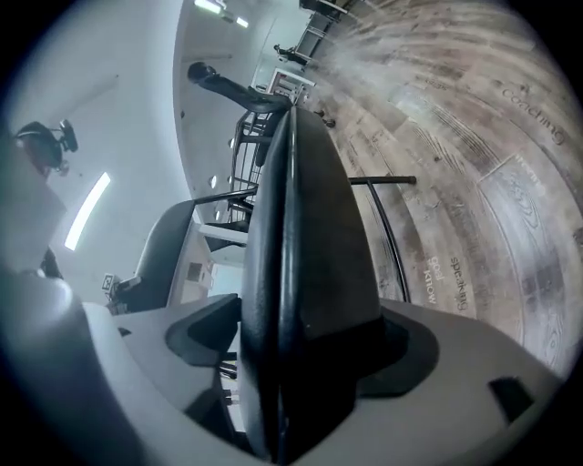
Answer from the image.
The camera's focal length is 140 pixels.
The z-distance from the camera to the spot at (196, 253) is 718 mm.
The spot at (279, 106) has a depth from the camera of 780 mm.
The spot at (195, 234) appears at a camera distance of 696 mm.
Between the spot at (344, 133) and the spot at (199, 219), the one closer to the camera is the spot at (344, 133).
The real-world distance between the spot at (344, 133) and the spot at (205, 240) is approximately 1173 mm.
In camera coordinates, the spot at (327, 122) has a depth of 863 mm.
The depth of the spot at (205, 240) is 826 mm.
